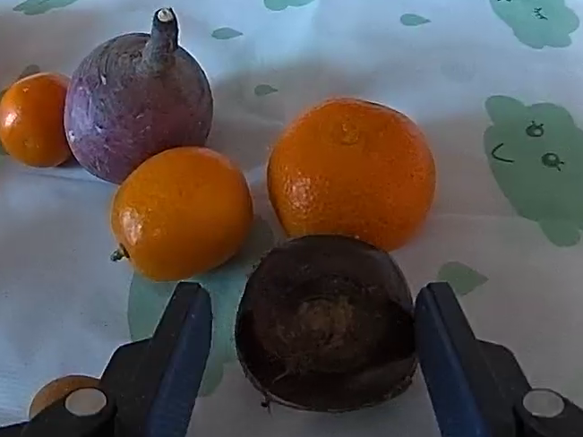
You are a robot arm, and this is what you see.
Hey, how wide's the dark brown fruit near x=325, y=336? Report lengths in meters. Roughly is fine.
Just about 0.04m.
